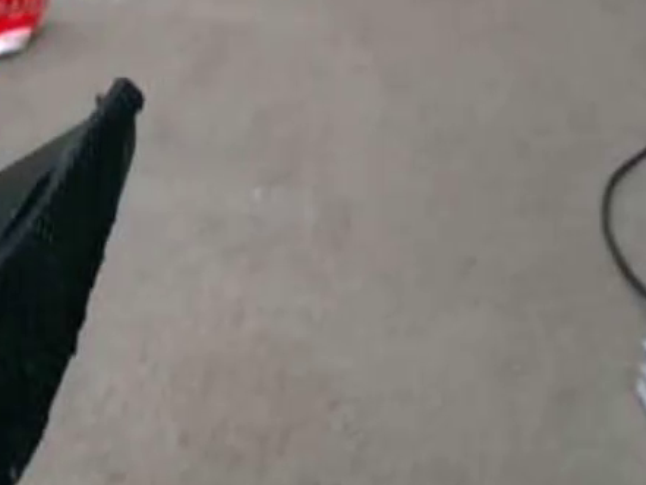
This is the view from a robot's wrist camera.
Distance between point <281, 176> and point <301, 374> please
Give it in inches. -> ~9.6 inches
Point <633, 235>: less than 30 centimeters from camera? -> nope
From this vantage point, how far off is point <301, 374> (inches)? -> ~24.9 inches
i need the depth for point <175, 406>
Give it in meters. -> ~0.618 meters
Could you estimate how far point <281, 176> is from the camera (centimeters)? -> ~83.0 centimeters
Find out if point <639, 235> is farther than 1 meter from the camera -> nope
